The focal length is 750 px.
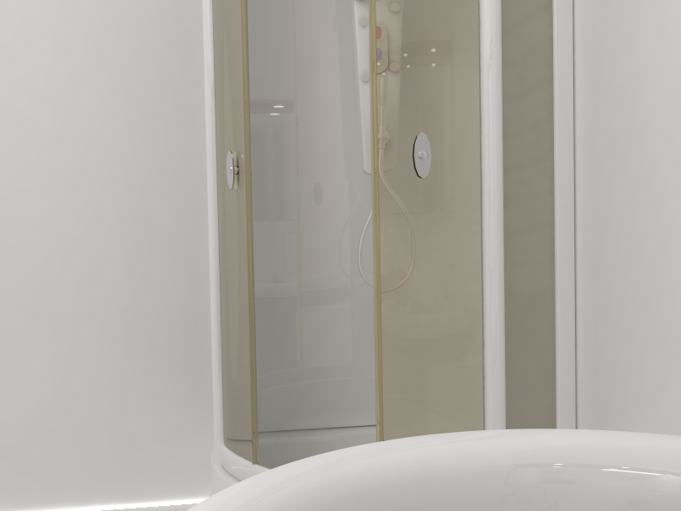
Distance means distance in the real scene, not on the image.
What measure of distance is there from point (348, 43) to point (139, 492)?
1735 mm

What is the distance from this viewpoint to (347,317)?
2663 millimetres

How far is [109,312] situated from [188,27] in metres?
1.02

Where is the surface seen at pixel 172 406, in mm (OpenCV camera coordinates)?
(-585, 526, 2590)

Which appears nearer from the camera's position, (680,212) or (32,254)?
(680,212)

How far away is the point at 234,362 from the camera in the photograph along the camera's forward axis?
213 cm

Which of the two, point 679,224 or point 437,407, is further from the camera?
point 437,407

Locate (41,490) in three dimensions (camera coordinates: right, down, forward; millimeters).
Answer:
(-1020, 802, 2524)

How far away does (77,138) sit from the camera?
2511 millimetres

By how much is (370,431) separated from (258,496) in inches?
72.7

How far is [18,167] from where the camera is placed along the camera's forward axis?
8.14ft

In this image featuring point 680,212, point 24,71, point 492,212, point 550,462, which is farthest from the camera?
point 24,71

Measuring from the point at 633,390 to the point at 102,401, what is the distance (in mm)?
1730

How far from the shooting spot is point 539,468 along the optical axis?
1.02 m

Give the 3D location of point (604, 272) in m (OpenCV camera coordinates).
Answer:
(0.62, 0.04, 1.75)

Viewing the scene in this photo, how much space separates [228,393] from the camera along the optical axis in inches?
85.9

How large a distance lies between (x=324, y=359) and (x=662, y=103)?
4.91 ft

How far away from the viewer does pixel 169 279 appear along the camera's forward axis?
258 cm

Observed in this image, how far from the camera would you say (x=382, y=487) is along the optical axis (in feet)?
3.12

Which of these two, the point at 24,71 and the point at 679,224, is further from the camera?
the point at 24,71

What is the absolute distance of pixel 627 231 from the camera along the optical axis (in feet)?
5.43

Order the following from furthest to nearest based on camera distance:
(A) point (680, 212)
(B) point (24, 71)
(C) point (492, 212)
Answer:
1. (B) point (24, 71)
2. (C) point (492, 212)
3. (A) point (680, 212)

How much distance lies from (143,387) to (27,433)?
41 cm
